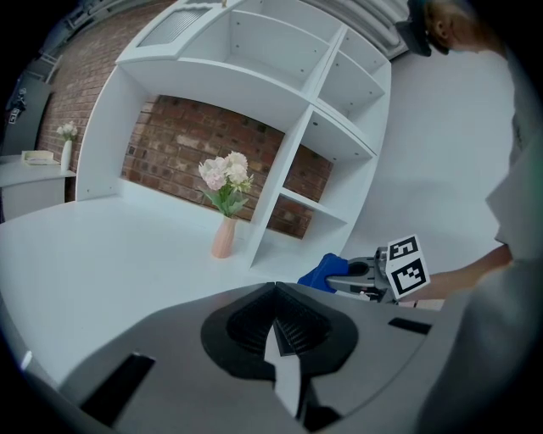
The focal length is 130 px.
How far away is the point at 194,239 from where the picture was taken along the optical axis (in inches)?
15.90

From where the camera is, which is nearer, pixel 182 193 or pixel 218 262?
pixel 218 262

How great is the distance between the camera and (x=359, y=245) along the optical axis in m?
0.70

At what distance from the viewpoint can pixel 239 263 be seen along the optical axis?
1.266 feet

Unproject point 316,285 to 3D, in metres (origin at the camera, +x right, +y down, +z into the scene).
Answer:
(0.090, 0.146, 0.255)

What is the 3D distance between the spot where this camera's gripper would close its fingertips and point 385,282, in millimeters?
203

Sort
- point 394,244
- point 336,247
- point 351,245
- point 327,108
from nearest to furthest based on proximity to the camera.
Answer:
point 394,244, point 327,108, point 336,247, point 351,245

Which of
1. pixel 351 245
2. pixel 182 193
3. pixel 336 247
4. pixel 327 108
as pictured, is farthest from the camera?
pixel 351 245

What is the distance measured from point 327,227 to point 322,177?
1.046 ft

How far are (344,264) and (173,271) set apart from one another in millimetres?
386

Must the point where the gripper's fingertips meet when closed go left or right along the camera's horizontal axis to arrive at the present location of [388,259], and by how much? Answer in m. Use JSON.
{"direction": "right", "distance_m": 0.192}

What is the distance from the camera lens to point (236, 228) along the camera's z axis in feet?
1.81

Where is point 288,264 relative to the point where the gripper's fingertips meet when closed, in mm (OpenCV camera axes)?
(40, 126, 367)

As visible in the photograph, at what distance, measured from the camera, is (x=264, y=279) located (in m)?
0.35

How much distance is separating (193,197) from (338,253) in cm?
67.3

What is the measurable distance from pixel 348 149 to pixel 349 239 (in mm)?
585

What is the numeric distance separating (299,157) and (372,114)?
397mm

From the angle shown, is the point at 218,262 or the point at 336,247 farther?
the point at 336,247

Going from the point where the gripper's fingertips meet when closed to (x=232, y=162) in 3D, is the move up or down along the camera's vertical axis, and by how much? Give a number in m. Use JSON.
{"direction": "up", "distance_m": 0.178}

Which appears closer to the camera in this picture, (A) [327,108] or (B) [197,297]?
(B) [197,297]

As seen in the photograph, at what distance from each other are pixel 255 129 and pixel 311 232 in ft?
1.85

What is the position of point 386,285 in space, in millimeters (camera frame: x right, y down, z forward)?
(192, 115, 166)

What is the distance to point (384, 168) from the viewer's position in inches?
24.75

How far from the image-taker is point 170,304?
0.17 metres

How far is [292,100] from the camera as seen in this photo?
0.941 ft

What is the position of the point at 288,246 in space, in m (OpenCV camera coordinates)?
(0.062, 0.139, 0.631)

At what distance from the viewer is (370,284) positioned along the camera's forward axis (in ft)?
0.62
